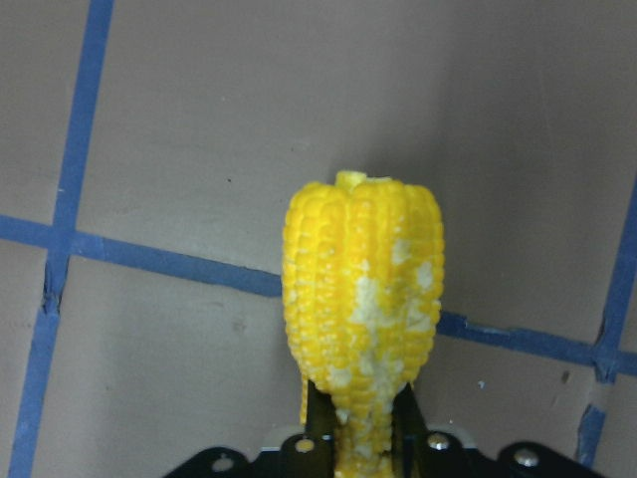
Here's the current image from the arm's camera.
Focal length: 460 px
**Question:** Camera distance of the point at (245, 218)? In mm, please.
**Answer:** The depth is 195 millimetres.

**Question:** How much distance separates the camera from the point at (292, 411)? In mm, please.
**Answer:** The camera is 199 millimetres from the point at (292, 411).

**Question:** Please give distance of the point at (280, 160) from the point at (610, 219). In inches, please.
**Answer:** It comes to 5.6 inches.

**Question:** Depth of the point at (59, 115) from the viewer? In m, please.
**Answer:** About 0.193 metres.

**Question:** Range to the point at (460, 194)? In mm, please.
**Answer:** Roughly 194 millimetres from the viewpoint.

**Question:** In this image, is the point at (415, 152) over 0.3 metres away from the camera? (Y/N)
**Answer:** N

